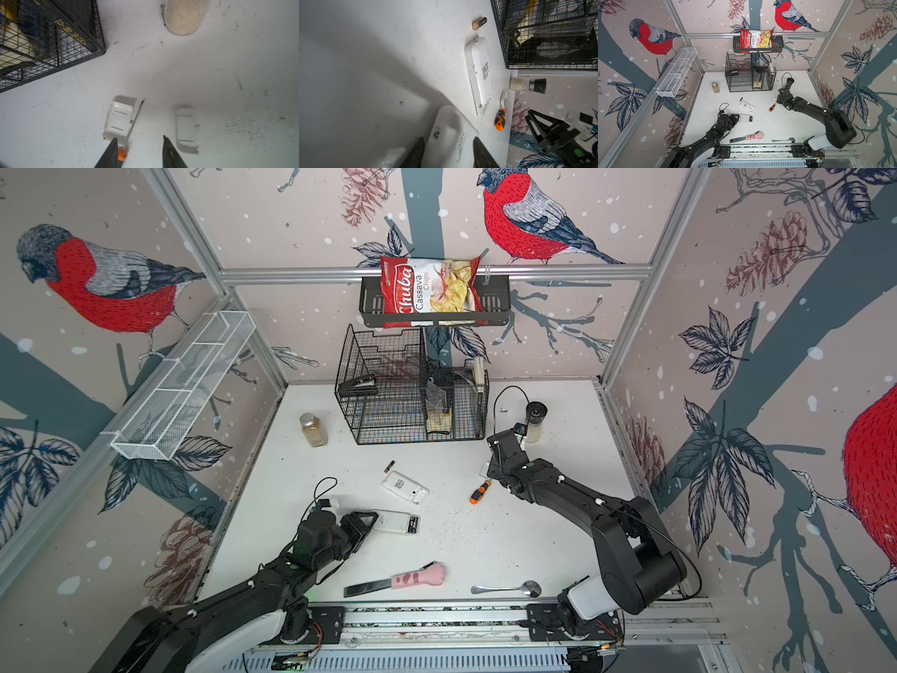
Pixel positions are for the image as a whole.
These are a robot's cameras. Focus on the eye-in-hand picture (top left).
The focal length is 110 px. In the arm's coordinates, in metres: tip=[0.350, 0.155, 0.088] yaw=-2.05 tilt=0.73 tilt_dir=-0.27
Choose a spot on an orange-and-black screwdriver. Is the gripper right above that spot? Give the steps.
Orange-and-black screwdriver: at (133, 119)
Going straight down, the gripper lands at: (148, 128)
Offset right in the image ≈ -0.024 m
Offset up in the image ≈ 0.011 m
Image right, in the arm's axes = (cos(yaw), sin(yaw)) = (cos(-2.05), sin(-2.05)) = (-0.461, -0.887)
Image up, in the arm's axes = (-sin(yaw), cos(yaw)) = (0.887, -0.461)
Move = offset right * image right + offset up * image up = -0.024 * (-0.461, -0.887) + 0.011 * (0.887, -0.461) = (0.021, 0.016) m
Goal = tip + move = (0.350, 0.155) + (0.021, 0.016) = (0.371, 0.171) m
Length of the move = sqrt(0.021^2 + 0.016^2) = 0.026 m
Lined up (within 0.02 m)? 0.026 >= 0.02, so no
